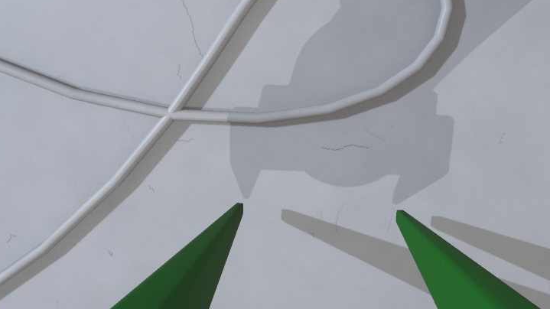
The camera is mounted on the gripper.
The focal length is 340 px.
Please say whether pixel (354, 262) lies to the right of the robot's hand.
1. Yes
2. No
1.
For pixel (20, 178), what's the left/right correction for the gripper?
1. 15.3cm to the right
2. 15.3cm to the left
2.
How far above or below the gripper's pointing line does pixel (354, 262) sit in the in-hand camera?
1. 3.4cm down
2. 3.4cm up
1.
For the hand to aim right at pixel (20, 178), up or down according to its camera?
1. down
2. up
2.
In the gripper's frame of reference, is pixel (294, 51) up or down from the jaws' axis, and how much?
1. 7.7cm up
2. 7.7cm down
1.
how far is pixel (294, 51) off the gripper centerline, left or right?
1.2cm to the left
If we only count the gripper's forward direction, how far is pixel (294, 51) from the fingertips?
1.3cm
